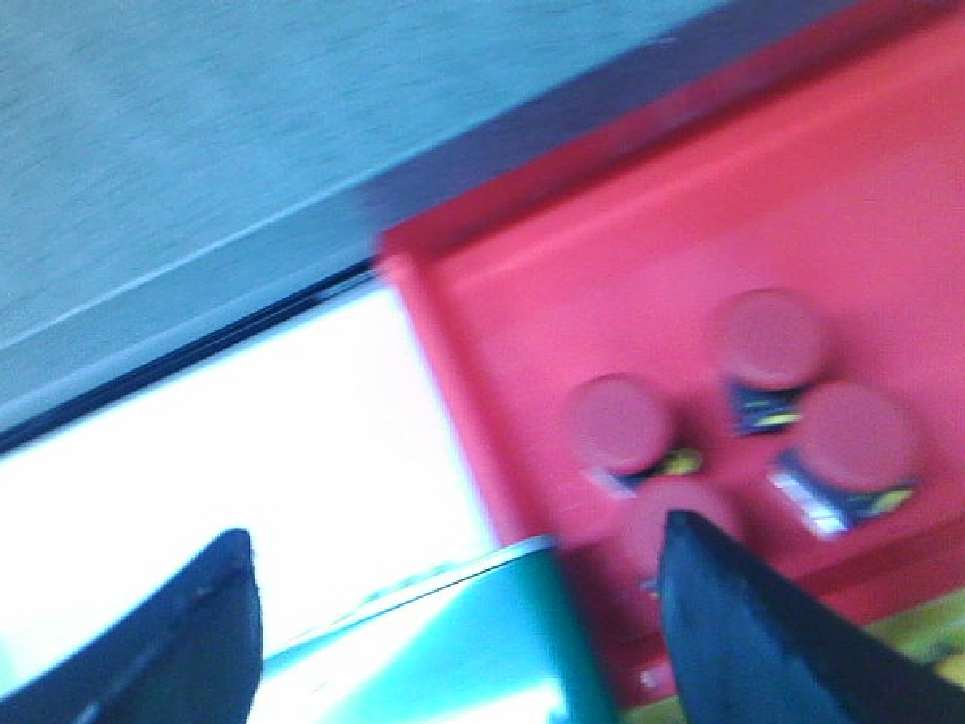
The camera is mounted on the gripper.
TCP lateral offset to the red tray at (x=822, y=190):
Right 17 cm
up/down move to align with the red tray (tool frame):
Up 2 cm
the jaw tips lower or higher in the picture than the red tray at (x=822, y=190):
Lower
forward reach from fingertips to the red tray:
27 cm
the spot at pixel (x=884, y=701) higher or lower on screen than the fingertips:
Lower
